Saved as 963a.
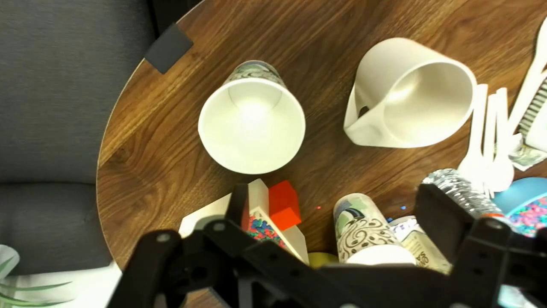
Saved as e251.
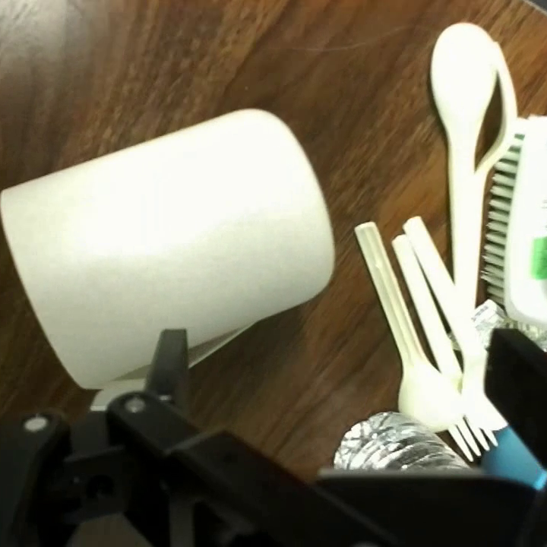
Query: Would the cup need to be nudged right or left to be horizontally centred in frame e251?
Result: Right.
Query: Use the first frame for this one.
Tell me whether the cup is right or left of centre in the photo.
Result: Right.
